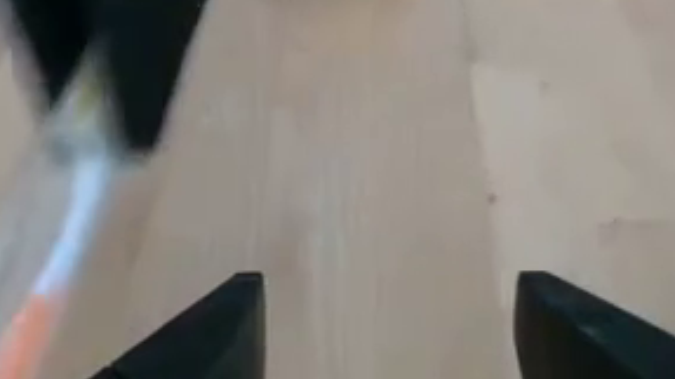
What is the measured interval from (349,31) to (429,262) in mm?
154

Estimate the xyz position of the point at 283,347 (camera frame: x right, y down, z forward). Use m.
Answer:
(-0.020, 0.056, 0.272)

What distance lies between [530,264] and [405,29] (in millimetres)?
158

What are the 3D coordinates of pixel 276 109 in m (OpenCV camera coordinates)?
(-0.029, -0.038, 0.357)

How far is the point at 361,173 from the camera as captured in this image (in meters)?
0.331

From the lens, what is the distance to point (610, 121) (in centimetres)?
36.3

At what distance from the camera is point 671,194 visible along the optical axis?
332 mm

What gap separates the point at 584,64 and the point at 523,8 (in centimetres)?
5.3

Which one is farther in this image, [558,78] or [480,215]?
[558,78]

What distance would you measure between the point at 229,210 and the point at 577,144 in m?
0.162

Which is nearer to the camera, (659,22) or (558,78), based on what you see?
(558,78)

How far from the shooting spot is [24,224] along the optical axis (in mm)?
302

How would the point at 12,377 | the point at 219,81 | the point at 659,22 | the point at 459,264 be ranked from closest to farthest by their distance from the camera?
the point at 12,377, the point at 459,264, the point at 219,81, the point at 659,22

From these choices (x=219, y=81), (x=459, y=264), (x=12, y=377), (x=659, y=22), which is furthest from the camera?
(x=659, y=22)

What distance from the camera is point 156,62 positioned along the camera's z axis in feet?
0.583

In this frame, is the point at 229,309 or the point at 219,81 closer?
the point at 229,309

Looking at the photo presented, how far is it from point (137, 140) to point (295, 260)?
12.9cm

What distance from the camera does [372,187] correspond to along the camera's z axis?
326 millimetres

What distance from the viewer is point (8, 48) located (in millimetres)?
378

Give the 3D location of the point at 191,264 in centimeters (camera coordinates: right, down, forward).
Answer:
(-5.7, 2.9, 29.3)

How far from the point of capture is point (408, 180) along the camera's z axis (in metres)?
0.330

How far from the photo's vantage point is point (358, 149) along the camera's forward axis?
1.119 feet

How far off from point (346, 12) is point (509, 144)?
12.4 centimetres
